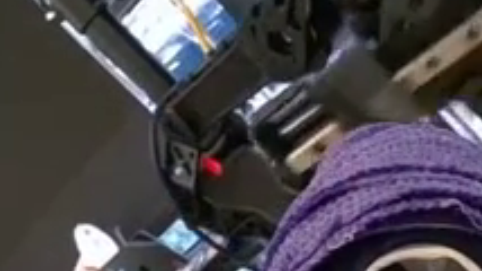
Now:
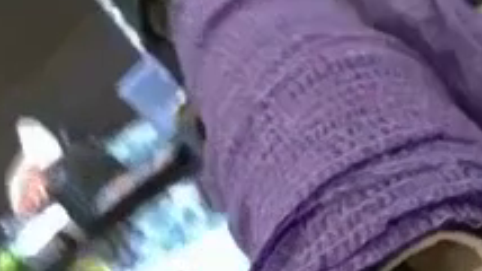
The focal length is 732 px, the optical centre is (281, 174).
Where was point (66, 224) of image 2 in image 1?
out of view
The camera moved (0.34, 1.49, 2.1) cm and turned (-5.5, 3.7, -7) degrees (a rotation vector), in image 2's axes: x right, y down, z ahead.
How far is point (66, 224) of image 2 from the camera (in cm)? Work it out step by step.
In image 1: out of view, so can't triangulate
Depth ≈ 223.8 cm
